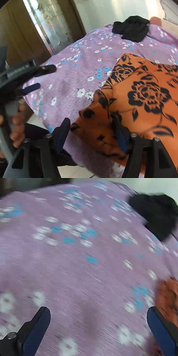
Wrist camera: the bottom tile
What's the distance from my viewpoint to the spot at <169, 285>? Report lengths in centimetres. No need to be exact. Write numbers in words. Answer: twenty-four centimetres
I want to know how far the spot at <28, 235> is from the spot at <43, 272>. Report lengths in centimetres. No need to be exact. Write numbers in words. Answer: nine centimetres
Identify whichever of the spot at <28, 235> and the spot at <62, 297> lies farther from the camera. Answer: the spot at <28, 235>
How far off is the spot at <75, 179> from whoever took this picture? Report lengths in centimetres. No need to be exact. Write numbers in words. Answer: ninety-one centimetres
